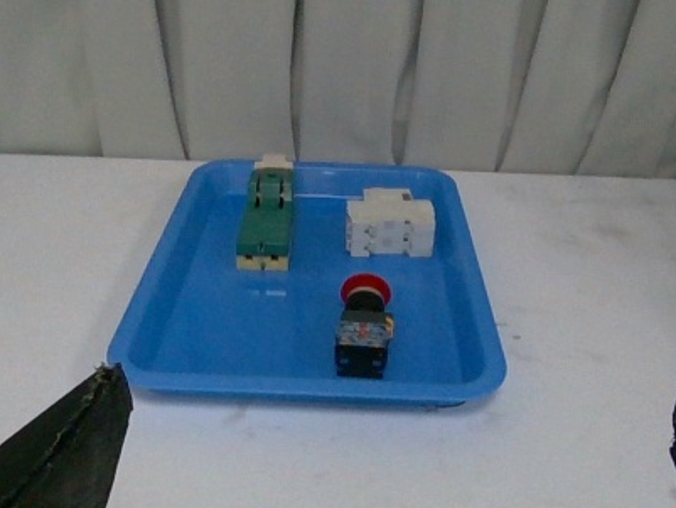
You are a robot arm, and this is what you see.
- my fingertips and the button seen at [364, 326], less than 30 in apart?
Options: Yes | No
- Yes
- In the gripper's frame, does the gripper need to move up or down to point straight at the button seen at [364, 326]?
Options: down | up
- down
